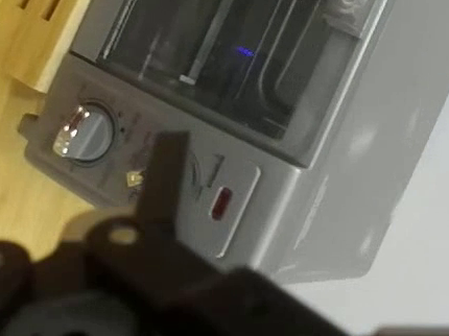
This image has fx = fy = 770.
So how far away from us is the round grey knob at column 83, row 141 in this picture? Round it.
Estimated at 0.48 m.
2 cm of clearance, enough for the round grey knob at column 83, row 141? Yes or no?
No
